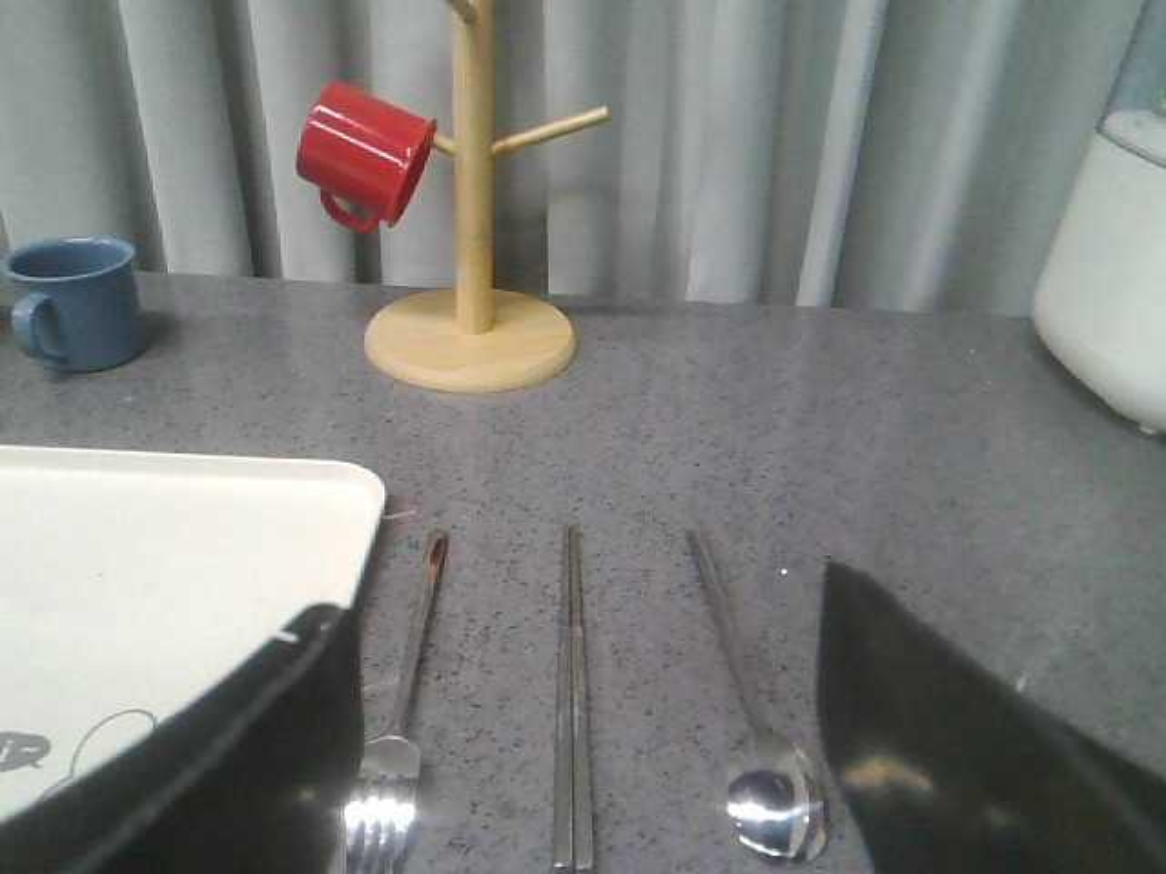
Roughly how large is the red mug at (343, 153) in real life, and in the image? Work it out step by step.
Physical span ≈ 7.1 cm
Endpoints: (302, 135), (415, 184)
Span in the image = √((415 − 302)² + (184 − 135)²) = 123 px
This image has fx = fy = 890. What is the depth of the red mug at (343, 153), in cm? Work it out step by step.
Depth = focal length × physical span ÷ span in the image = 890 × 7.1 ÷ 123 = 51.4 cm
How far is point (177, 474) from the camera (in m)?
0.479
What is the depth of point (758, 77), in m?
0.642
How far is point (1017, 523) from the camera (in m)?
0.492
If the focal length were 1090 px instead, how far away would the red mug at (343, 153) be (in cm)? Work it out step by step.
Depth = focal length × physical span ÷ span in the image = 1090 × 7.1 ÷ 123 = 62.9 cm
